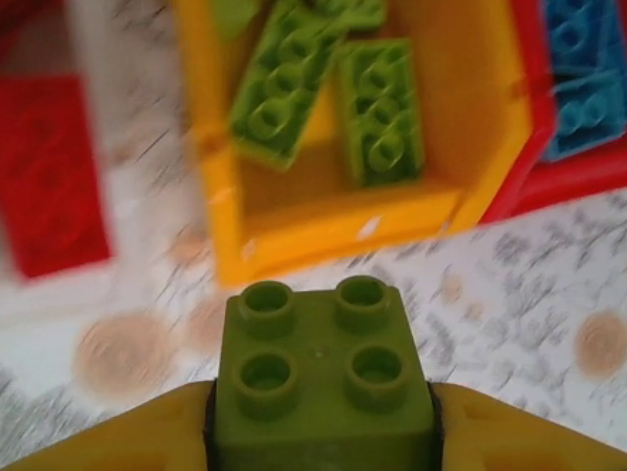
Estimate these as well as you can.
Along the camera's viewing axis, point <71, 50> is 22.1cm out.
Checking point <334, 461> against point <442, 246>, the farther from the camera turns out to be point <442, 246>.
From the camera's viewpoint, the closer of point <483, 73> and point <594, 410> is point <483, 73>.
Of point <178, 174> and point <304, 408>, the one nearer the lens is point <304, 408>.
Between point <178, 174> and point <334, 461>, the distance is 18.4cm.
